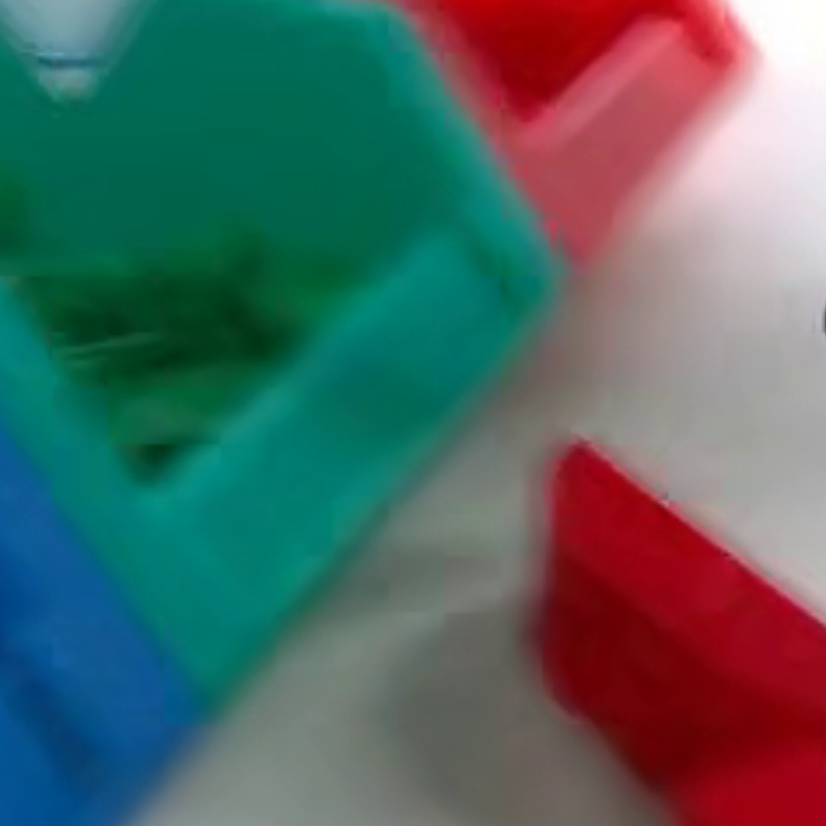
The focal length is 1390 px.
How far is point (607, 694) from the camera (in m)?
0.208
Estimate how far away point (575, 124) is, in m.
0.291
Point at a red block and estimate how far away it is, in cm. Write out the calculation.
Pixel: (670, 642)
Edges: (616, 750), (750, 571)
Span in the image = √((750 - 616)² + (750 - 571)²) = 224 px
Physical span ≈ 3.4 cm
Depth = focal length · physical span / span in the image = 1390 · 3.4 / 224 = 21.1 cm
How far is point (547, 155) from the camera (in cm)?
28.0
